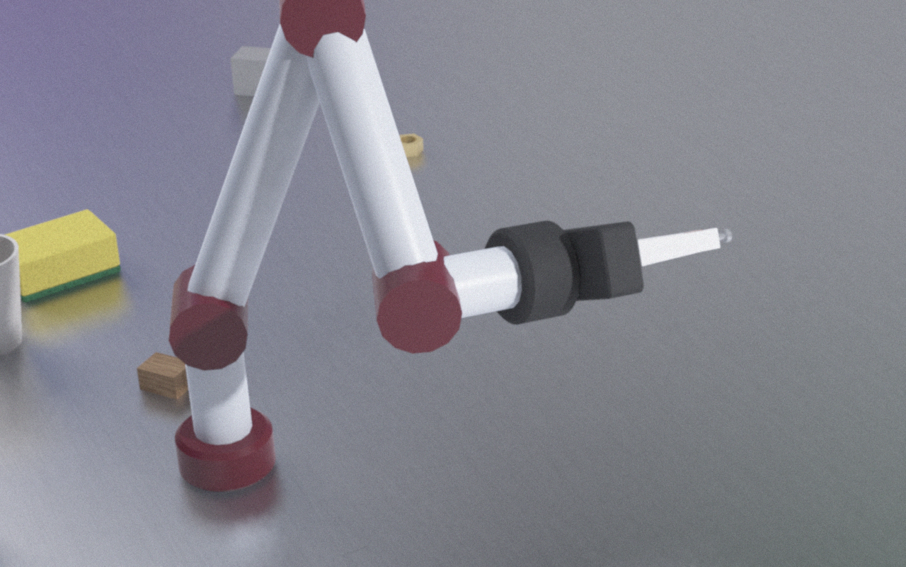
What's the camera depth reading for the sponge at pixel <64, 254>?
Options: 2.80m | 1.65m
1.65m
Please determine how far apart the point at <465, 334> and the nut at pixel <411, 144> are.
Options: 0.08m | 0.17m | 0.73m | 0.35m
0.35m
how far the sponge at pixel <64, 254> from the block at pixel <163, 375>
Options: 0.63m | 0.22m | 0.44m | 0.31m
0.22m
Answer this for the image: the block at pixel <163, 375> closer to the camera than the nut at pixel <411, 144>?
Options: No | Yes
Yes
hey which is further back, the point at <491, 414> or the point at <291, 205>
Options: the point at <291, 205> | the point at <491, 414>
the point at <291, 205>
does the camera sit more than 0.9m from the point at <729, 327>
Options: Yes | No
Yes
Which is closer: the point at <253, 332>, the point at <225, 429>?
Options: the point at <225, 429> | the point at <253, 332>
the point at <225, 429>
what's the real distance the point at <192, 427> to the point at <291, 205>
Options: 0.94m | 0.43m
0.43m
